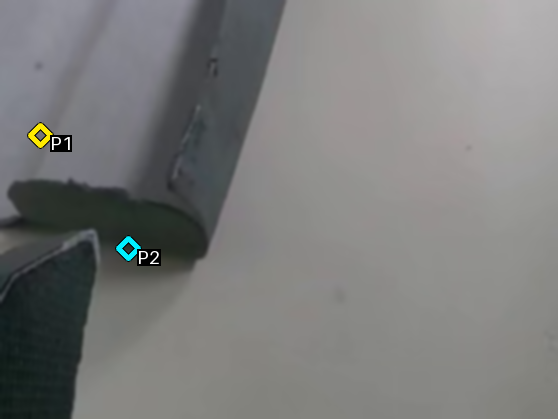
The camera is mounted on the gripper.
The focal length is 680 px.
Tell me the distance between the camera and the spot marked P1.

about 22.7 cm

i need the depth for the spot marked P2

about 20.6 cm

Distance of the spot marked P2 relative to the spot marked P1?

about 5.5 cm

